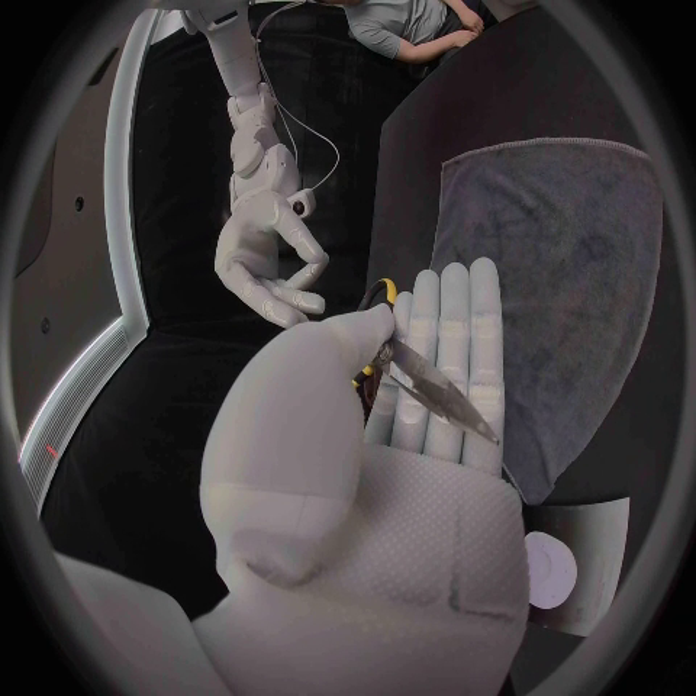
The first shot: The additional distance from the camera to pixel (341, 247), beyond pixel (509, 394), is 925 mm.
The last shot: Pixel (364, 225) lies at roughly 1054 mm from the camera.
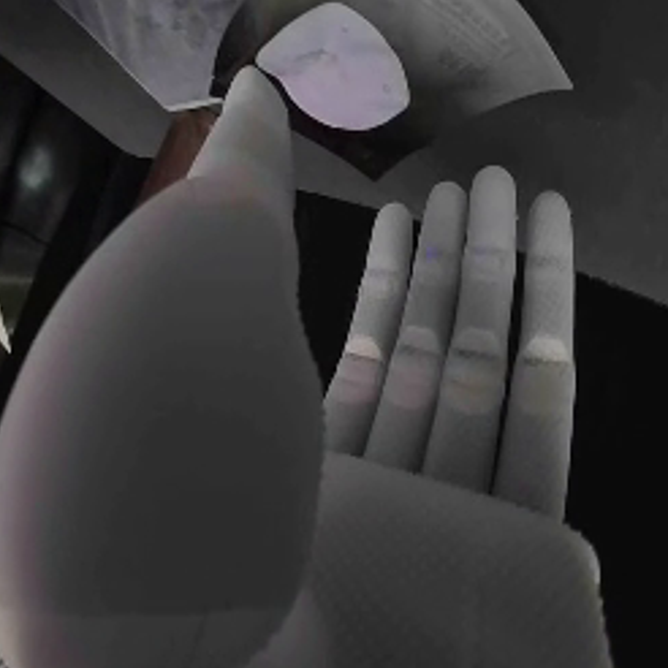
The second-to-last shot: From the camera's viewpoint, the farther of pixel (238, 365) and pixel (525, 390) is pixel (238, 365).
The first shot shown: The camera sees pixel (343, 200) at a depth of 962 mm.
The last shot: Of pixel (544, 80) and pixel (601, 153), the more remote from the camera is pixel (601, 153).
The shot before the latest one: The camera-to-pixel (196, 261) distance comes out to 1019 mm.
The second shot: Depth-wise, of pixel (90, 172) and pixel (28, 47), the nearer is pixel (28, 47).
